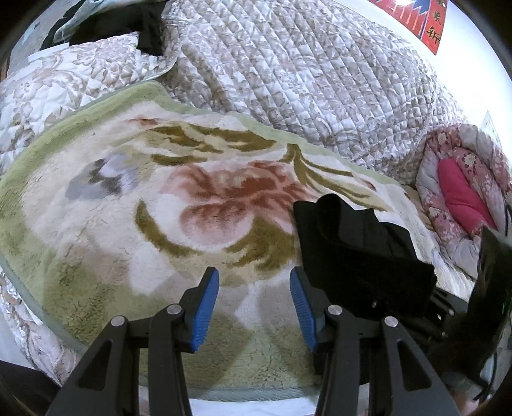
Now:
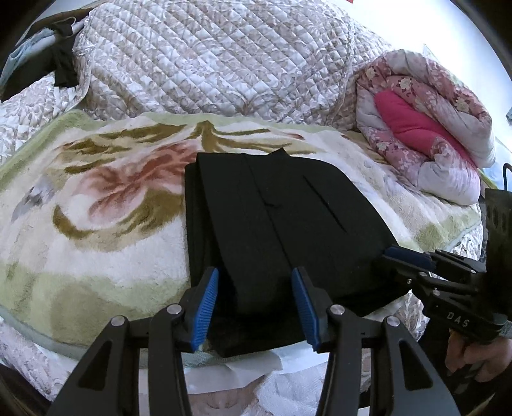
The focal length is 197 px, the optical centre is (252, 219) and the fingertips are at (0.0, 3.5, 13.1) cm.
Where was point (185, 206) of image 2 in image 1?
[299, 252]
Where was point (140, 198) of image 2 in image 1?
[247, 224]
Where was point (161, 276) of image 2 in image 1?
[281, 321]
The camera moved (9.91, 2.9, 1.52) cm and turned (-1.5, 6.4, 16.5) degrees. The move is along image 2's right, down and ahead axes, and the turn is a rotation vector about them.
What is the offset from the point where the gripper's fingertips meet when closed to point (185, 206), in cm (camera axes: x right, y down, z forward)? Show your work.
Match in image 1: (299, 252)
Lens distortion: small
Without the rotation = (299, 252) rotated by (1.5, -6.4, -16.5) degrees = (283, 235)
Shift in x = 283 − 185 = 98 px
Pixels from centre = 283 − 252 = 31 px
Depth = (focal length × move right − pixels from centre × move ahead) / shift = (197 × 9.91 − 31 × 1.52) / 98 = (1952.27 − 47.12) / 98 = 1905.15 / 98 = 19.4 cm
Right of the camera ≈ -7.0 cm
Down from the camera ≈ -1.3 cm
Offset = (right, down, depth) − fingertips = (-7.0, -1.3, 19.4) − (0.0, 3.5, 13.1) = (-7.0, -4.8, 6.3) cm
Between the fingers? no
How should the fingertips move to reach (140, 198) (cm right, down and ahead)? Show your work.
Match in image 1: (247, 224)
Lens distortion: too large to triangulate
Depth by eye ≈ 19.3 cm
Right of the camera ≈ -12.5 cm
Down from the camera ≈ -2.4 cm
Offset = (right, down, depth) − fingertips = (-12.5, -2.4, 19.3) − (0.0, 3.5, 13.1) = (-12.5, -5.9, 6.2) cm
Between the fingers? no
